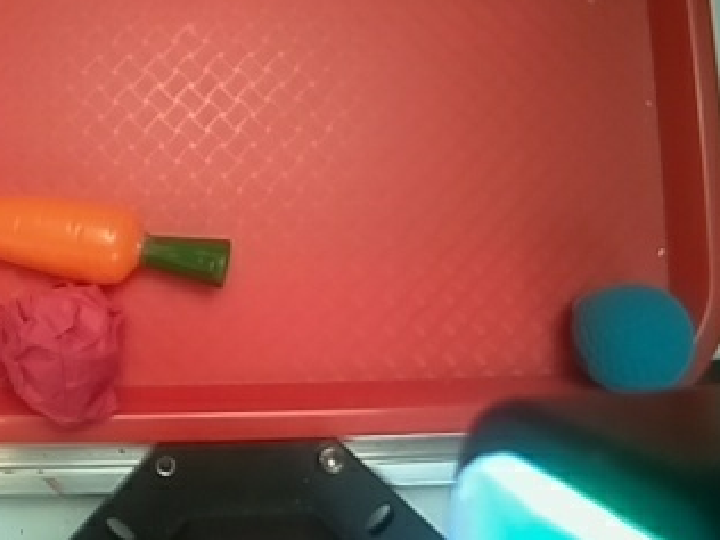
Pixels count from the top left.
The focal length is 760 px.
Input: i need the depth for the red paper at column 51, row 347
Report lengths in inches.
Output: roughly 9.1 in
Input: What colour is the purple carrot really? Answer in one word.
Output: Orange
Input: Estimate the distance between the camera and the blue ball at column 630, row 333. Report lengths in inches.
Output: roughly 11.4 in
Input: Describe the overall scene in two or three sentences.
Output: A red tray with a raised rim holds an orange carrot with a green top, a crumpled pinkish-red wad and a rounded blue object. The carrot and the wad are on the left, while the blue object sits near the corner on the right. Dark gripper or robot parts, one with a bright glare, show along the bottom edge.
Input: what is distance of the toy carrot at column 51, row 238 to the camera
Report lengths in inches.
Output: roughly 9.7 in
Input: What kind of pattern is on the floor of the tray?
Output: A woven, basket-like crosshatch
